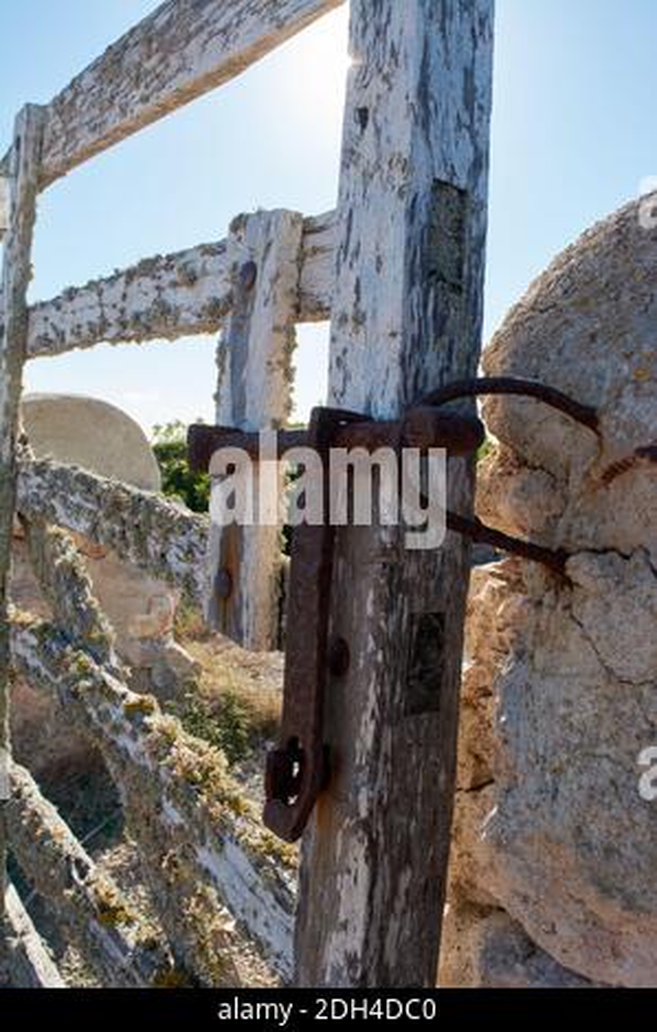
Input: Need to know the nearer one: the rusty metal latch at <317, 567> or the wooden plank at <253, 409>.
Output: The rusty metal latch.
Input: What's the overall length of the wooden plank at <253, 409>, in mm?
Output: 326 millimeters.
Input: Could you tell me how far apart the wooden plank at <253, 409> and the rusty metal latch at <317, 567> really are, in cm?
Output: 19.4 centimeters.
